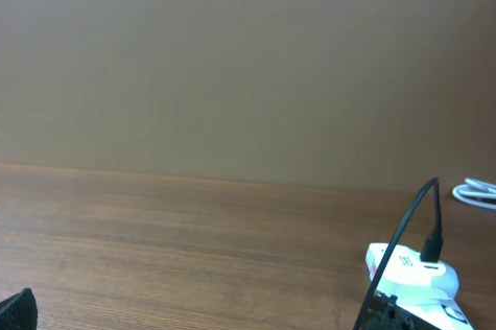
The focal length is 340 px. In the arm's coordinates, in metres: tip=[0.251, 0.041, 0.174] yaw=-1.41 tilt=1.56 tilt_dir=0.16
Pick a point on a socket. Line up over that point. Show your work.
Socket: pixel (418, 274)
Where the gripper would land: below the picture
Offset right in the picture ≈ 0.201 m
Offset up in the picture ≈ 0.176 m
Picture right, in the arm's axes = (cos(yaw), sin(yaw)) = (cos(-1.41), sin(-1.41)) = (0.160, -0.987)
Picture up, in the arm's axes = (-sin(yaw), cos(yaw)) = (0.987, 0.160)
Move = offset right × picture right + offset up × picture up = 0.201 × (0.160, -0.987) + 0.176 × (0.987, 0.160) = (0.206, -0.170) m
New position = tip + move = (0.251, 0.041) + (0.206, -0.170) = (0.457, -0.129) m
Distance to move = √(0.206² + (-0.170)²) = 0.267 m
Lined up before the move (within 0.02 m)? 0.267 ≥ 0.02, so no
